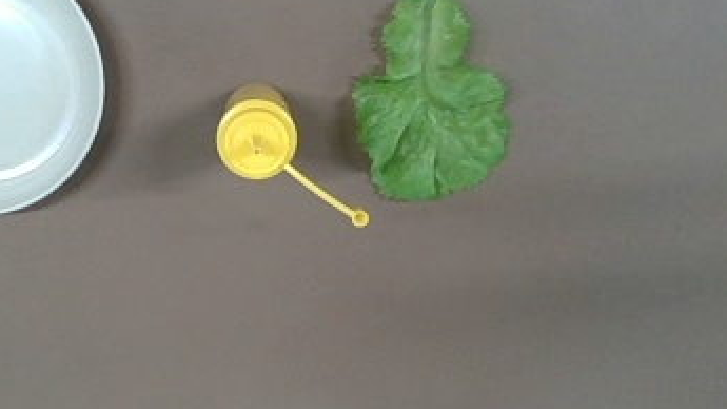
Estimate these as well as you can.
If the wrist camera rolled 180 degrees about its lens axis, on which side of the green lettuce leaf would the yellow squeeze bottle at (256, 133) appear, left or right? right
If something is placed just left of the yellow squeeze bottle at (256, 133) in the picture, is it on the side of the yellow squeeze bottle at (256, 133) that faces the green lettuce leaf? no
